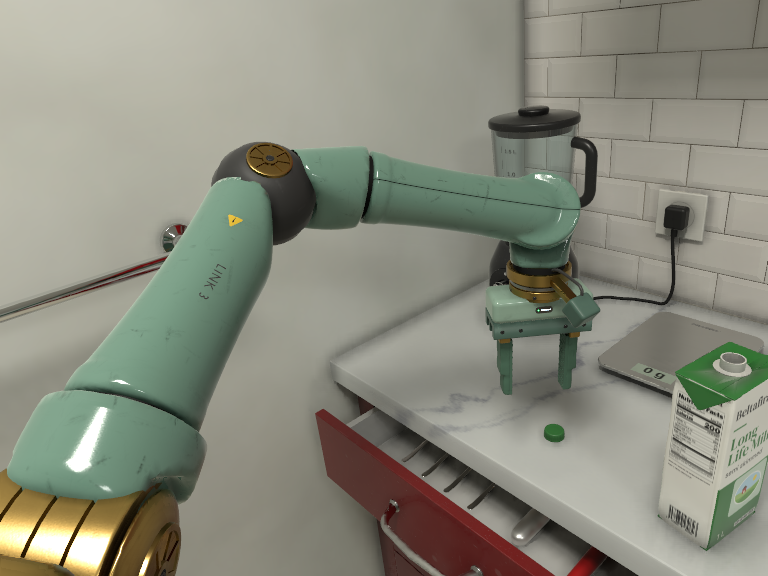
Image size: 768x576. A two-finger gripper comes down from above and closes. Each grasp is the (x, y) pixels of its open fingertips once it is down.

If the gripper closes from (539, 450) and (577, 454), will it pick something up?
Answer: No

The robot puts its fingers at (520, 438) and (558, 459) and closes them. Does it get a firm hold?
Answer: No

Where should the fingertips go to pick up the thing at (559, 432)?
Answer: [[536, 433], [572, 437]]

